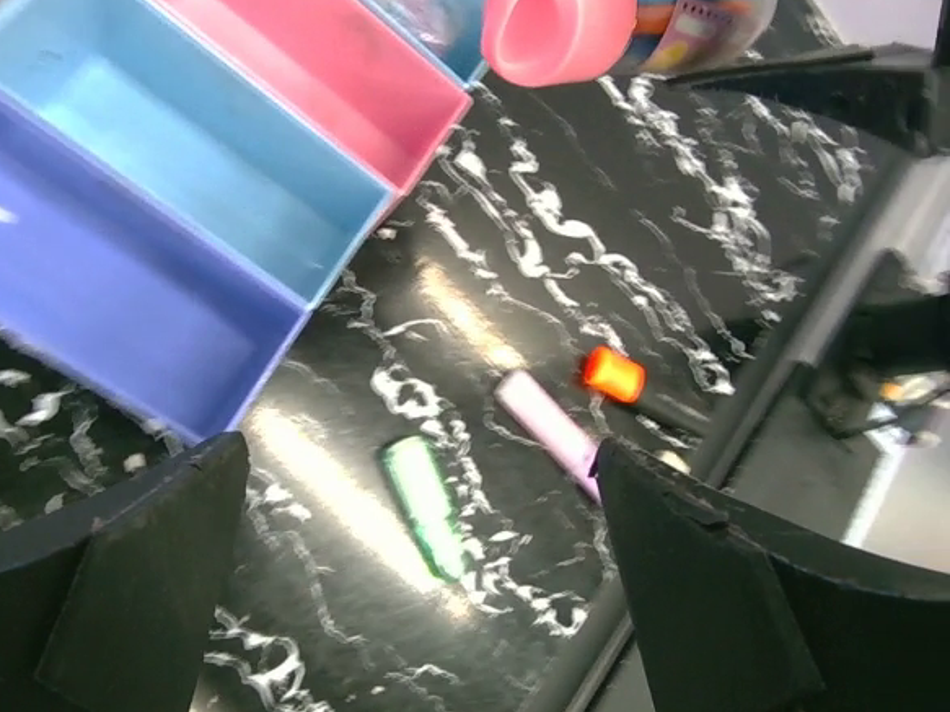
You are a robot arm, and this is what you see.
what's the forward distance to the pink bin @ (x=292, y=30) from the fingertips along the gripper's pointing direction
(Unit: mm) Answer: 290 mm.
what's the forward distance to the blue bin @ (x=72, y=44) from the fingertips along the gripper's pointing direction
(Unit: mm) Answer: 232 mm.
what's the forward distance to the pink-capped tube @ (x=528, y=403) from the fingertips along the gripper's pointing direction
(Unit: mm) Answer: 156 mm.
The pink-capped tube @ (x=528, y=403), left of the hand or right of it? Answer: Right.
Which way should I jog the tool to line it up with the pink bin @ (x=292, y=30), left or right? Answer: Left.
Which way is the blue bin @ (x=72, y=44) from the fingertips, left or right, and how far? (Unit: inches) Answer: Left: 7 in.
